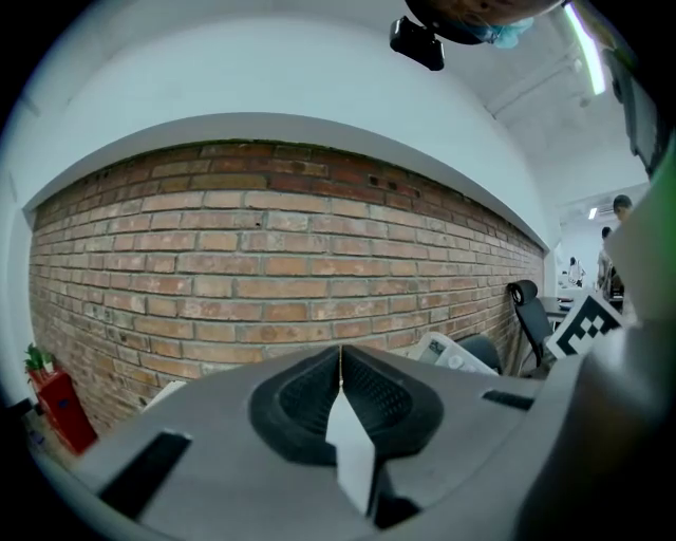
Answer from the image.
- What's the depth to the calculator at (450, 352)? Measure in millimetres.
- 167 mm from the camera.
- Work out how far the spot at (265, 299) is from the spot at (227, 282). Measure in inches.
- Roughly 4.1 in.
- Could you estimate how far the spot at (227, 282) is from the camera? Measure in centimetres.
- Somewhere near 34.0 cm.
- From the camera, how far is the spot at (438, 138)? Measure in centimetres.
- Around 41.0 cm.
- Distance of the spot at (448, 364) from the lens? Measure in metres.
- About 0.161 m.
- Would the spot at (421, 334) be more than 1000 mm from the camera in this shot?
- no
